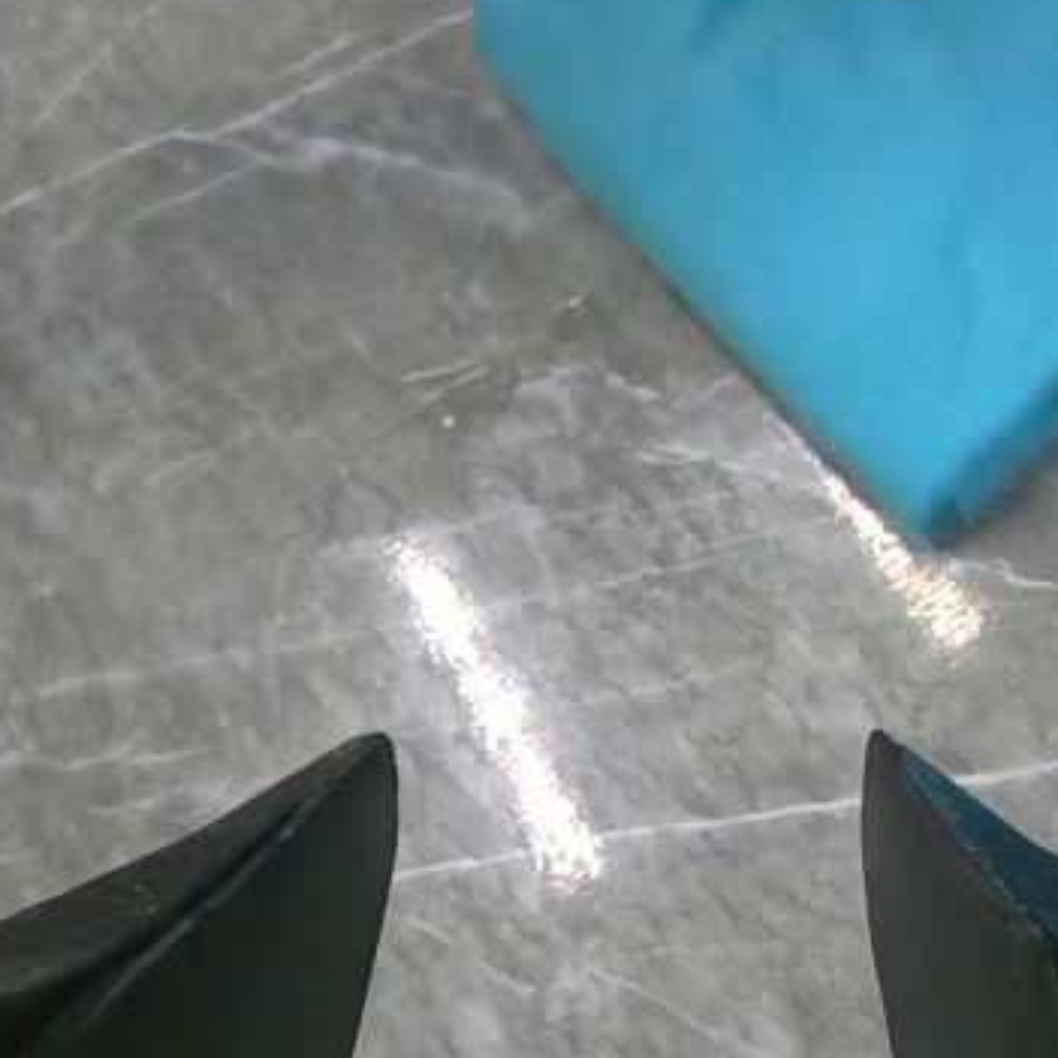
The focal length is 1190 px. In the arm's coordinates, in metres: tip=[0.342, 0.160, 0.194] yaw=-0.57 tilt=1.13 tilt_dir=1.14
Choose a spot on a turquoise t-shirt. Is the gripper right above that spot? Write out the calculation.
Turquoise t-shirt: pixel (954, 161)
Where the gripper would land: (834, 844)
Gap right in the picture ~ 0.042 m
Gap up in the picture ~ 0.183 m
Picture right, in the arm's axes = (cos(yaw), sin(yaw)) = (cos(-0.57), sin(-0.57)) = (0.842, -0.540)
Picture up, in the arm's axes = (-sin(yaw), cos(yaw)) = (0.540, 0.842)
Move = gap right * picture right + gap up * picture up = 0.042 * (0.842, -0.540) + 0.183 * (0.540, 0.842) = (0.134, 0.131) m
New position = tip + move = (0.342, 0.160) + (0.134, 0.131) = (0.476, 0.291) m
Length of the move = sqrt(0.134**2 + 0.131**2) = 0.187 m
Lined up (within 0.02 m)? 0.187 >= 0.02, so no
